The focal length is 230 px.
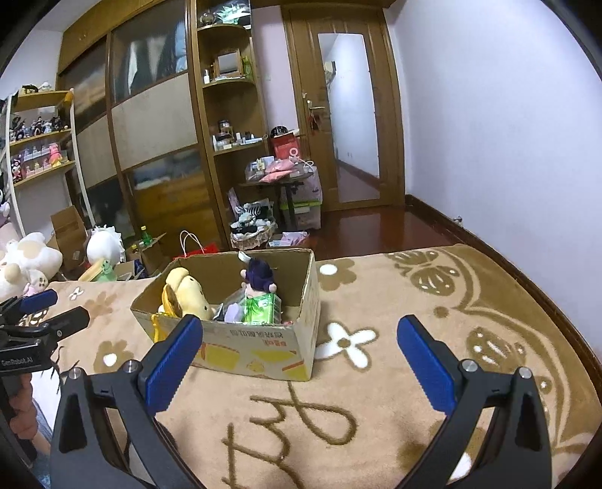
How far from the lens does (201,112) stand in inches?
42.68

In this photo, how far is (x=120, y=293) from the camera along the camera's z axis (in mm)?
488

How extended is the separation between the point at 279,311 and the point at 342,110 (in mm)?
1926

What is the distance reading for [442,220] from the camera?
1.54 m

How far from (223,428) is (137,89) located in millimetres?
1759

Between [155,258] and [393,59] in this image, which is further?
[393,59]

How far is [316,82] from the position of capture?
5.064 feet

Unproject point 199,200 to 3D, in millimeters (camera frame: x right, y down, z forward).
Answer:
(-659, -327, 1406)

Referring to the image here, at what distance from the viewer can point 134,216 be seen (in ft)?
4.46

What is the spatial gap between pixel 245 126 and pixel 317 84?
2.485 feet

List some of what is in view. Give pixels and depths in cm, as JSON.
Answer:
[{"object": "yellow plush", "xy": [187, 295], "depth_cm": 27.8}, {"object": "open cardboard box", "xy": [245, 345], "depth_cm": 23.4}, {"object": "green packet", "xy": [261, 308], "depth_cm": 27.2}, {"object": "tan flowered blanket", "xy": [414, 301], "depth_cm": 33.8}, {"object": "dark purple plush doll", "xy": [260, 276], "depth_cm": 31.9}]

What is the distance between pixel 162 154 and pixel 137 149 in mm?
209

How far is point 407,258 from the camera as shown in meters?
0.45

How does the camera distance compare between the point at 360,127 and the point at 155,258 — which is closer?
the point at 155,258

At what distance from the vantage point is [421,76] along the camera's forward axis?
123.3 cm

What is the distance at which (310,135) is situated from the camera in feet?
5.70

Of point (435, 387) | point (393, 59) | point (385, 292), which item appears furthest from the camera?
point (393, 59)

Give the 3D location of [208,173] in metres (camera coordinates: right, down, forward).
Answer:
(-0.548, -0.458, 1.257)
